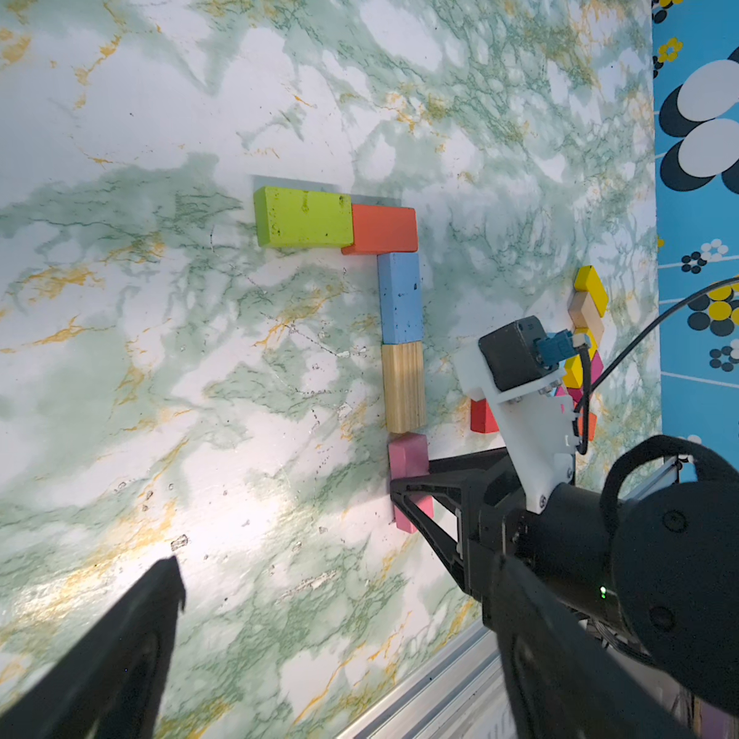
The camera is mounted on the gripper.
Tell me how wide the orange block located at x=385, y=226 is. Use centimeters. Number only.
3.0
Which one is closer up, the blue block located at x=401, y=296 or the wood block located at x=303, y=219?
wood block
